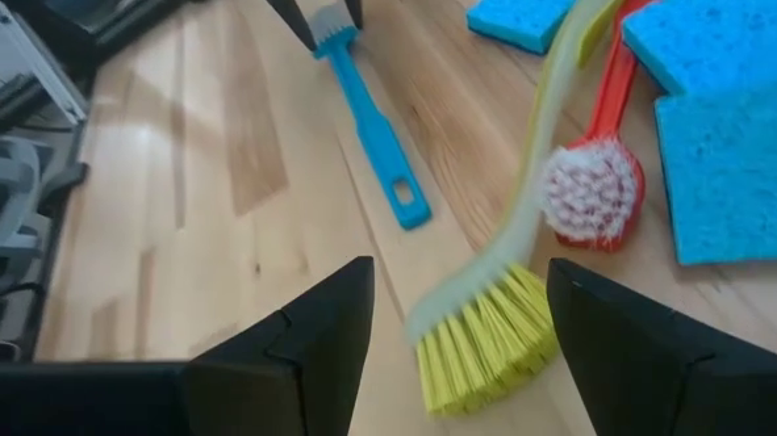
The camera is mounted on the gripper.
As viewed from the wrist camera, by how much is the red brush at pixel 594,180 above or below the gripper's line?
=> up 0.7 cm
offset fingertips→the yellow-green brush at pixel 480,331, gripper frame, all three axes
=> right 1.2 cm / down 4.6 cm / forward 3.6 cm
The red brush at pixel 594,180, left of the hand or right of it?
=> right
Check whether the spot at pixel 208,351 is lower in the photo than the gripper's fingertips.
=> yes
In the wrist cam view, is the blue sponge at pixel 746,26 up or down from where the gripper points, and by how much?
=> up 6.2 cm
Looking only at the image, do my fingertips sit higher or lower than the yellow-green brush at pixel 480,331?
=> higher
